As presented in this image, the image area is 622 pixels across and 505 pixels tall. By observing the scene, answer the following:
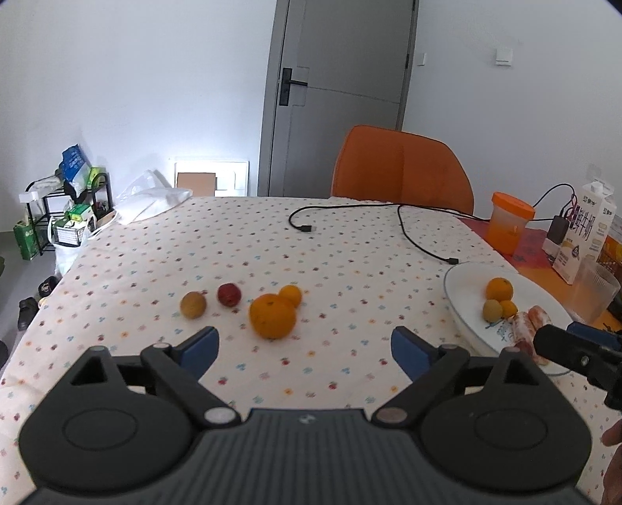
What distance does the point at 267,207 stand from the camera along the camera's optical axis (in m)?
0.537

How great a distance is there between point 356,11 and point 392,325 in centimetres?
185.8

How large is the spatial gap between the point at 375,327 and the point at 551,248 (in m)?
0.608

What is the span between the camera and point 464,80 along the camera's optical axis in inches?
43.34

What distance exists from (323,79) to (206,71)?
683 mm

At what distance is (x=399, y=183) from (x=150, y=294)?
0.766 meters

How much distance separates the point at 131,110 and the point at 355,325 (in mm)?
1805

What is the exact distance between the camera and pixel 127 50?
3.776 feet

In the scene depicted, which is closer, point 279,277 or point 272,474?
point 272,474

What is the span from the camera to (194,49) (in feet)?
4.186

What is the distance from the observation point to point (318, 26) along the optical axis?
1.333 meters

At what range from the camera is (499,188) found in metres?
1.000

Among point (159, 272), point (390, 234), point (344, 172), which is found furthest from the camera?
point (344, 172)

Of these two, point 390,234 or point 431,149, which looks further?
point 431,149

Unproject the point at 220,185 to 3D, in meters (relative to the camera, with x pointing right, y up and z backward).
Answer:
(-0.553, 0.415, -1.707)

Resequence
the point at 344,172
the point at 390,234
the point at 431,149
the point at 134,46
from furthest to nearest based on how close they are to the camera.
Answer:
the point at 134,46 > the point at 431,149 > the point at 344,172 > the point at 390,234

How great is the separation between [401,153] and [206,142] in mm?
1218

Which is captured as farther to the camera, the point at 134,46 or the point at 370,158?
the point at 134,46

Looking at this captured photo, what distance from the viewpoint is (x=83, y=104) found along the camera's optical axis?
1.230 metres

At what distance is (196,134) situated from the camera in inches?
60.80

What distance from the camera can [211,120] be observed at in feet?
4.999

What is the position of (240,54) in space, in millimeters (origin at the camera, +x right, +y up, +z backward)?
(-393, 1137, -1356)

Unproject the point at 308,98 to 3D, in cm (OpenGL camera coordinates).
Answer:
(-1.4, 91.1, -155.5)
